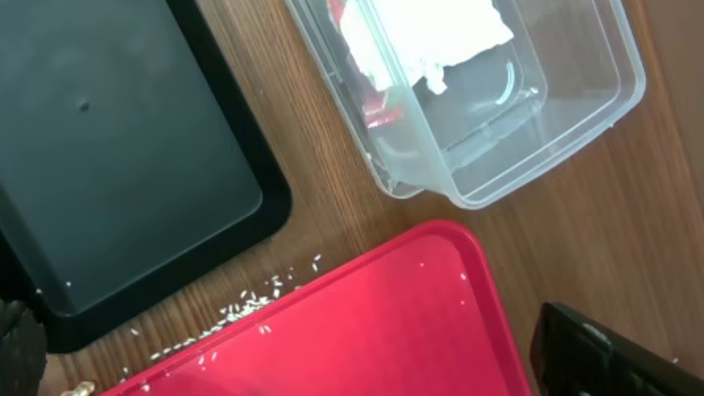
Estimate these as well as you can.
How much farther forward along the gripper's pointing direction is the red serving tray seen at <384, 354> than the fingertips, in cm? 23.0 cm
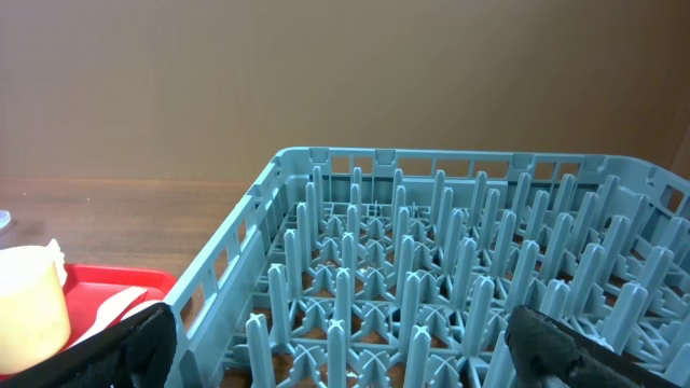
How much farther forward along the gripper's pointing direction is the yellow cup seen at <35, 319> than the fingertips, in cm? 13.6 cm
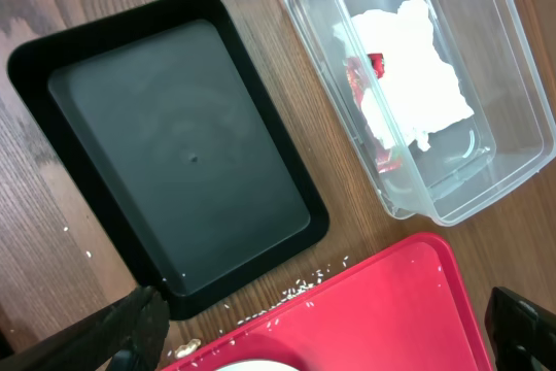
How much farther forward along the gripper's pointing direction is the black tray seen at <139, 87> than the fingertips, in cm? 26.7 cm
